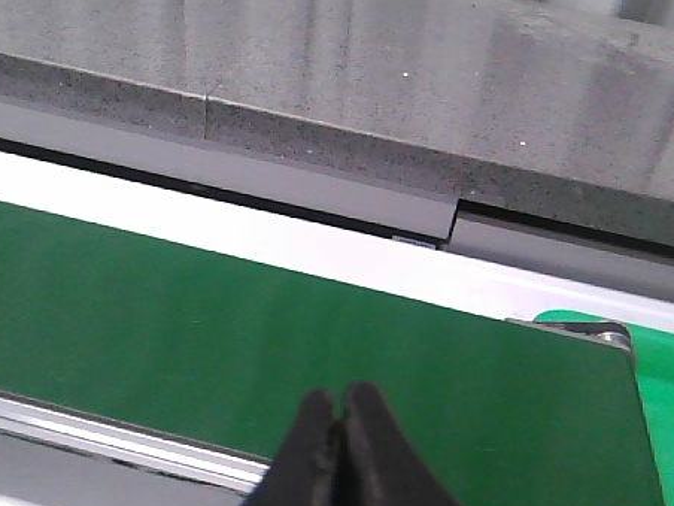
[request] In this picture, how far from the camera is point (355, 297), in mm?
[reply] approximately 445 millimetres
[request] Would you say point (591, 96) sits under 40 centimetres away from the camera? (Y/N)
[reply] N
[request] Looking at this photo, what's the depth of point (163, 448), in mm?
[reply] approximately 339 millimetres
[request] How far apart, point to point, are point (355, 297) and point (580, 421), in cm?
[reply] approximately 14.3 centimetres
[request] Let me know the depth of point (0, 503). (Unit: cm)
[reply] approximately 37.4 centimetres
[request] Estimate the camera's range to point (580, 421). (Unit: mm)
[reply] approximately 388 millimetres
